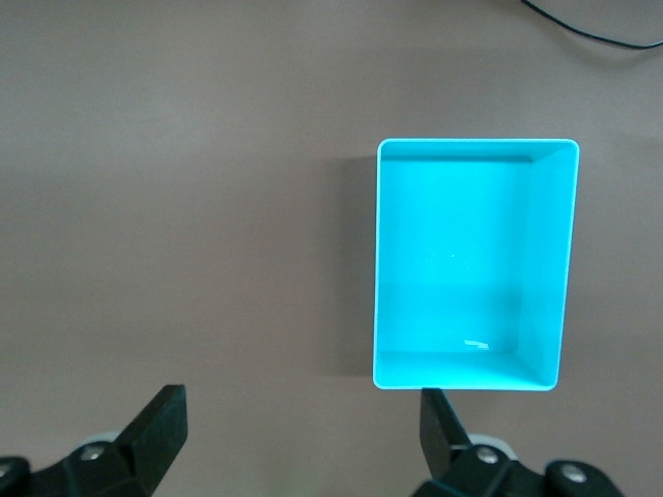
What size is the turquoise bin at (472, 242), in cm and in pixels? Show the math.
Real size ≈ 32.2 cm
Edge pixels: (473, 388), (478, 139)
Size in pixels = √((478 − 473)² + (388 − 139)²) = 249 px
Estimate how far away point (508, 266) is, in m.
0.597
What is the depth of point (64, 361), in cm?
63.2
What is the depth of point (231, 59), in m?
0.564
